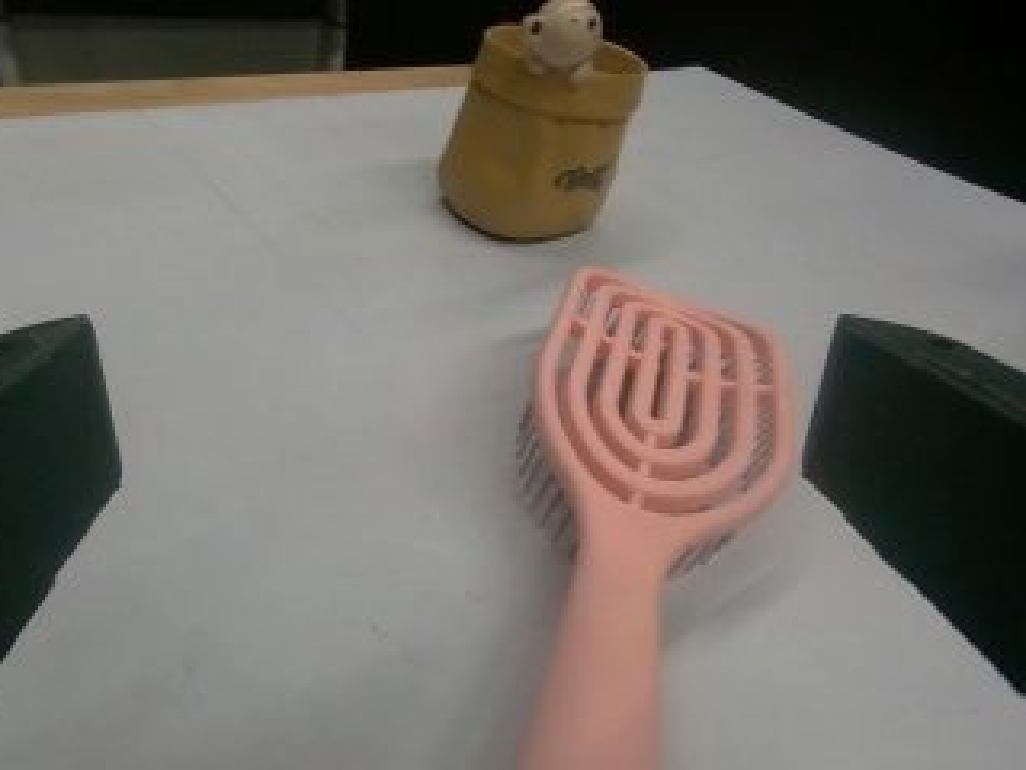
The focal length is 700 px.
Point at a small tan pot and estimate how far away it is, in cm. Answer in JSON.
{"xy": [537, 136], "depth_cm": 29.4}
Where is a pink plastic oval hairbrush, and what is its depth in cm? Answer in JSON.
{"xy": [658, 421], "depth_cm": 19.0}
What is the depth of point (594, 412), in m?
0.191
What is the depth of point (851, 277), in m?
0.361
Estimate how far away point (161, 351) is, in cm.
22.5
